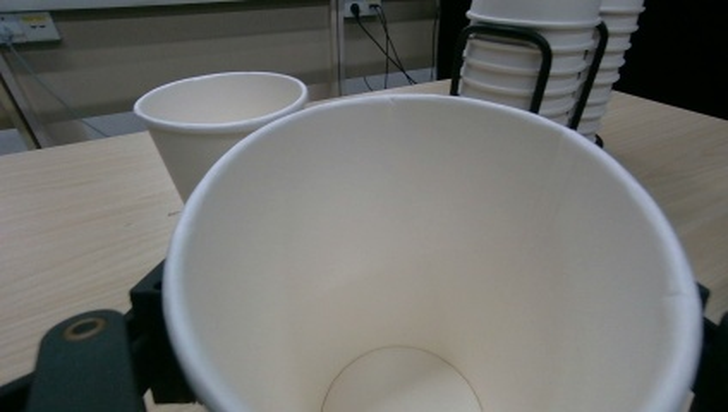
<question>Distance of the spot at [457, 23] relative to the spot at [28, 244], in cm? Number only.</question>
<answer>140.3</answer>
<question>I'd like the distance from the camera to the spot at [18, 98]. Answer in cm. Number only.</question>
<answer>123.7</answer>
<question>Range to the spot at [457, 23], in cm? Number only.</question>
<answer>134.0</answer>
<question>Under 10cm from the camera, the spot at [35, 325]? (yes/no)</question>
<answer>No.</answer>
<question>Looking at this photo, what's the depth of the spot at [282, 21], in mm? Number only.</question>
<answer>1519</answer>
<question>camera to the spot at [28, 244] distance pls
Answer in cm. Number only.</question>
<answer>26.4</answer>
